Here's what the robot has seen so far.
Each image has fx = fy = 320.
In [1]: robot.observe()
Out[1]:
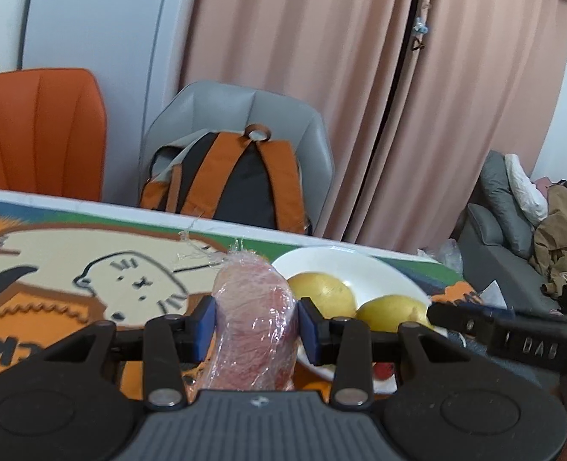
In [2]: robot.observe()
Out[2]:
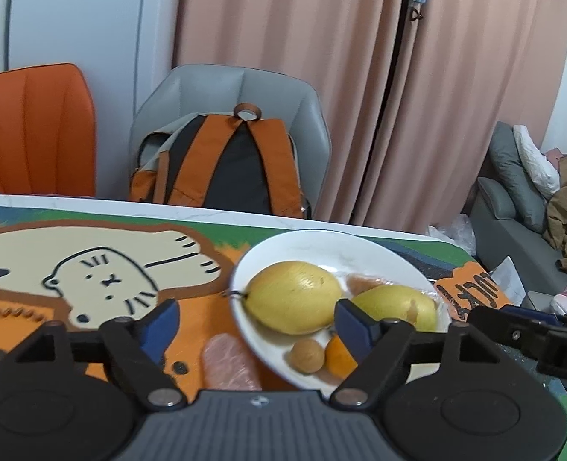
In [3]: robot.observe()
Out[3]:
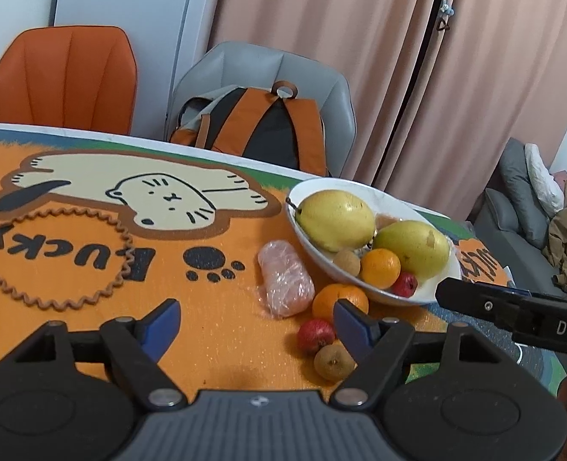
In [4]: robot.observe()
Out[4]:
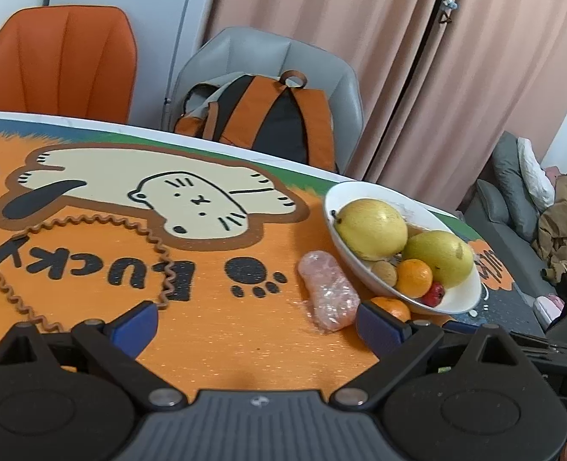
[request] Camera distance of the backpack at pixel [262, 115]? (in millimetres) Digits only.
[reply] 650
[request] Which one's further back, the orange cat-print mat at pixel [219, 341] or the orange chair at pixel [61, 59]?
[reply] orange chair
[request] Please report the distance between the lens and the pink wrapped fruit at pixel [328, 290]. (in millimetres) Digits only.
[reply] 252
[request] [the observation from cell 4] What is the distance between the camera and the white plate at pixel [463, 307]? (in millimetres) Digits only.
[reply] 271
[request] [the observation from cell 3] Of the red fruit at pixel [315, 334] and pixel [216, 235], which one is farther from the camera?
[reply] pixel [216, 235]
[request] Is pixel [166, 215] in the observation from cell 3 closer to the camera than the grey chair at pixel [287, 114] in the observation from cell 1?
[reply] Yep.
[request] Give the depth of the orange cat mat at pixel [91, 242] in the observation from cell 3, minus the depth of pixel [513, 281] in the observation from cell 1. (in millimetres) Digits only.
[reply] -1141
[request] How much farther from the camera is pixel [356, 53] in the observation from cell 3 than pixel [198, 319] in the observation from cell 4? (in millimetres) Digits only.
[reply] 1088
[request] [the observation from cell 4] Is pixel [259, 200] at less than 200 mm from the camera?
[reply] Nope.
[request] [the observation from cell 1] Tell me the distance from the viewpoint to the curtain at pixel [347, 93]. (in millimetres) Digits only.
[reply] 1403
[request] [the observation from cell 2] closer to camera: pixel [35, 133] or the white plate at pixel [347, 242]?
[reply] white plate at pixel [347, 242]
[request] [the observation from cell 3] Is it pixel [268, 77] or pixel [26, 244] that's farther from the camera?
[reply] pixel [268, 77]
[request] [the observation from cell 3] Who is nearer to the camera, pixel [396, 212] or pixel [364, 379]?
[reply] pixel [364, 379]
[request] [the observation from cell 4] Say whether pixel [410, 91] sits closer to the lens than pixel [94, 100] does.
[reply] Nope.
